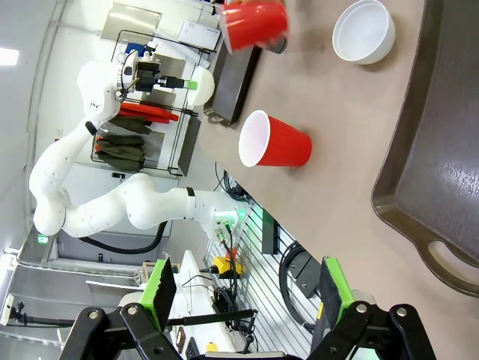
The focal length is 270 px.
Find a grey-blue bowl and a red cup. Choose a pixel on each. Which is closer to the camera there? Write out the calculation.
Grey-blue bowl: pixel (363, 31), depth ≈ 37.1 cm
Red cup: pixel (275, 140), depth ≈ 42.4 cm
Compare the depths: 37.1 < 42.4
Answer: grey-blue bowl
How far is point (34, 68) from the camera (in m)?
2.554
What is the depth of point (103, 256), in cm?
335.1
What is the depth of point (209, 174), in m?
3.014
